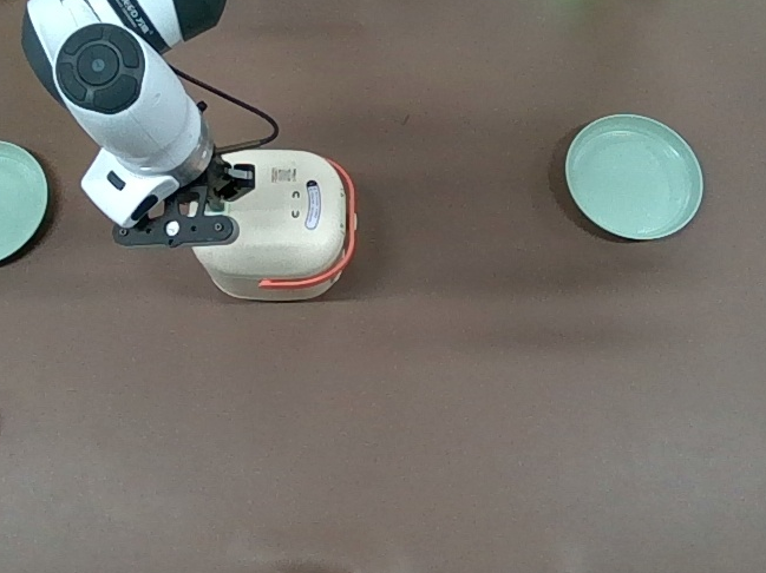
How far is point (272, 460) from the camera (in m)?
1.02
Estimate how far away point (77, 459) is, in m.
1.03
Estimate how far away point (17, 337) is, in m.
1.09
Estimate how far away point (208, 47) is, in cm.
124.9
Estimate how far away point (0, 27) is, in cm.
126.5
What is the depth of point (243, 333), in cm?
108.3
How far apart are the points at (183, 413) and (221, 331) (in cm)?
12.0
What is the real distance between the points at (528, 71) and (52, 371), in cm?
83.7
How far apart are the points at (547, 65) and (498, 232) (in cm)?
29.7
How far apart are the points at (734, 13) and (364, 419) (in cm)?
87.9
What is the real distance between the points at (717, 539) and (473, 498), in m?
0.30
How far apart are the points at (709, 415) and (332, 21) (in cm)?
79.0
